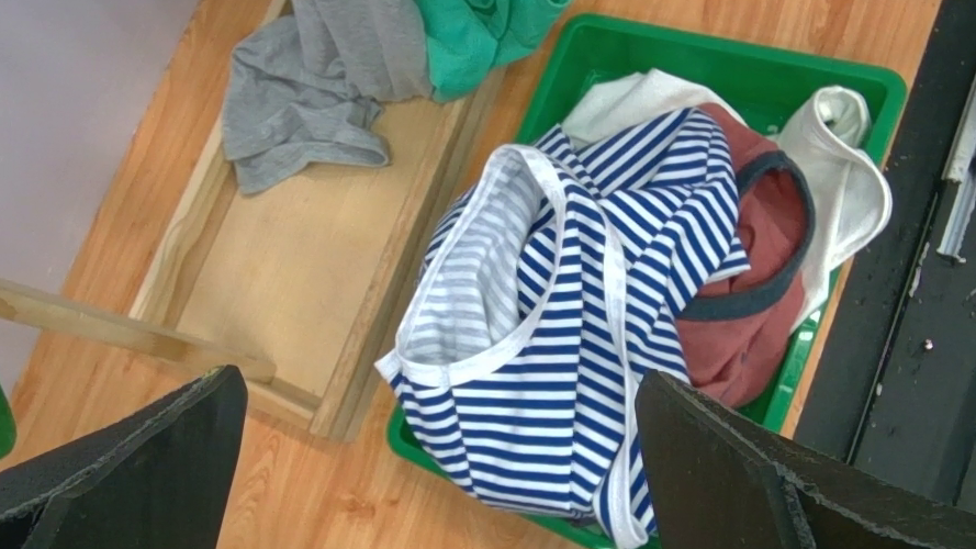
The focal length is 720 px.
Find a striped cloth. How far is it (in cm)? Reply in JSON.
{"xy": [582, 242], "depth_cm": 39.2}
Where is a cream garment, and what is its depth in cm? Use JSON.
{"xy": [821, 137], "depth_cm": 46.0}
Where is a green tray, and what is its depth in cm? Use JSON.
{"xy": [763, 77], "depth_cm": 52.2}
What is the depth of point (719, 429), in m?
0.108
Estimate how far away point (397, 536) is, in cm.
57.1
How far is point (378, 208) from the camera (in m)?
0.647
